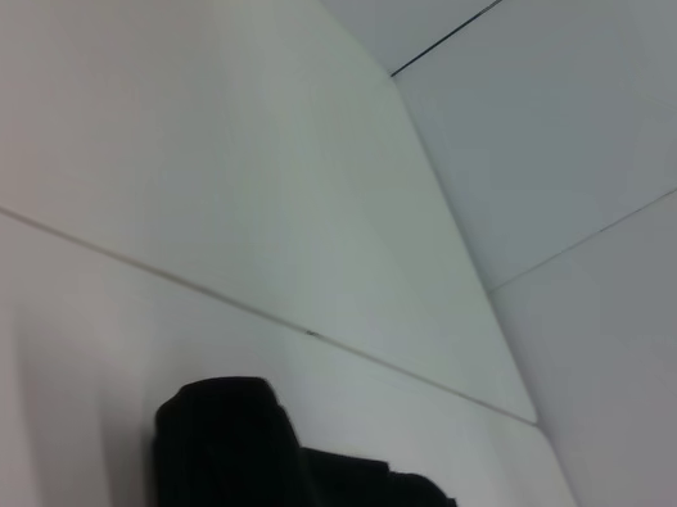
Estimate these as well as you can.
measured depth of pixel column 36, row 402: 31.8 centimeters.
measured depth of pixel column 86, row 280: 37.9 centimeters.
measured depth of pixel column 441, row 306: 82.1 centimeters.
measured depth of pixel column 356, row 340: 60.0 centimeters.
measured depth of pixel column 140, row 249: 42.8 centimeters.
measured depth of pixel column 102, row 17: 52.3 centimeters.
